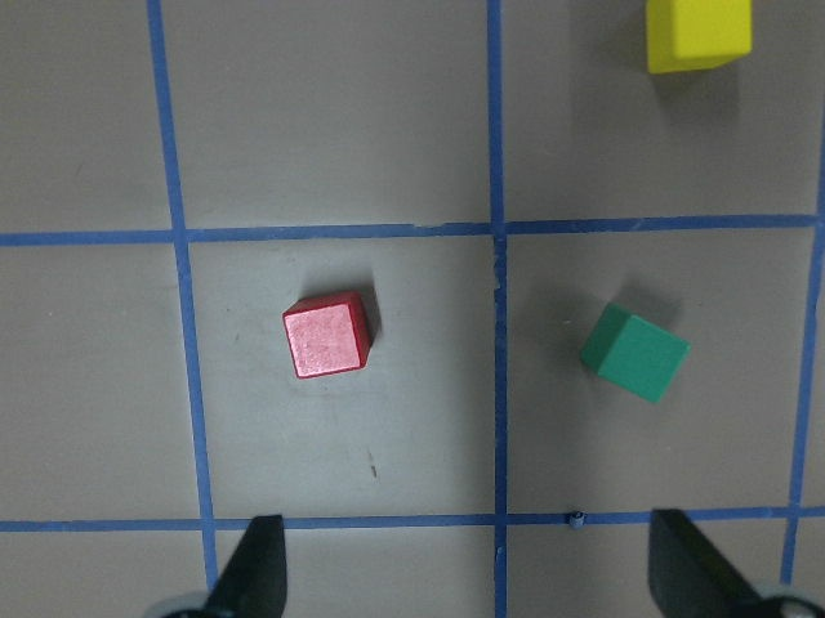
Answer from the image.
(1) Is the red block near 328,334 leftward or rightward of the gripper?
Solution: Left.
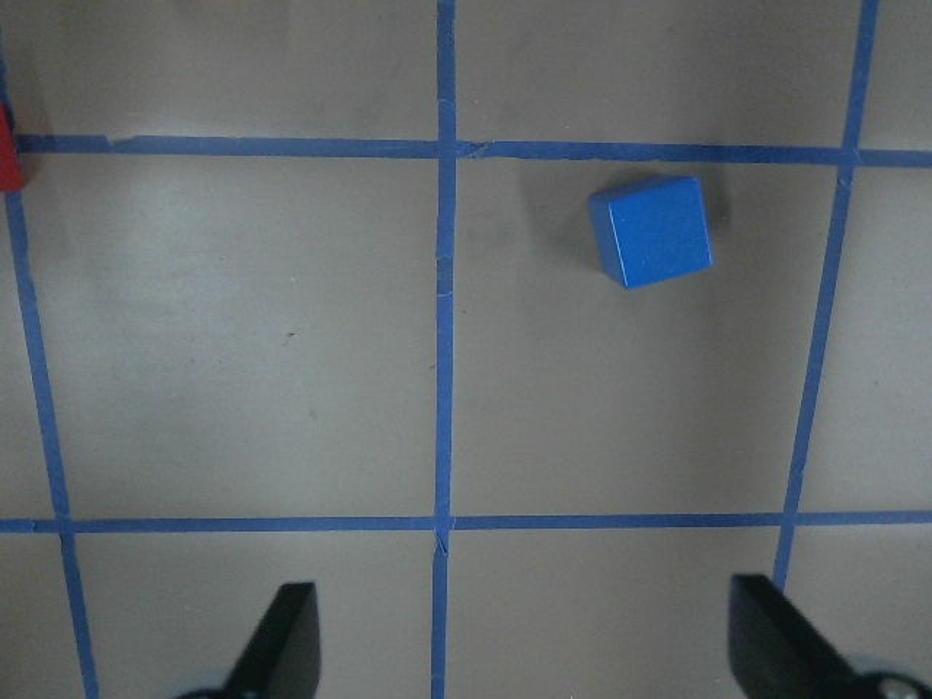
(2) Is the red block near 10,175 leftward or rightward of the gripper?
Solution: Left.
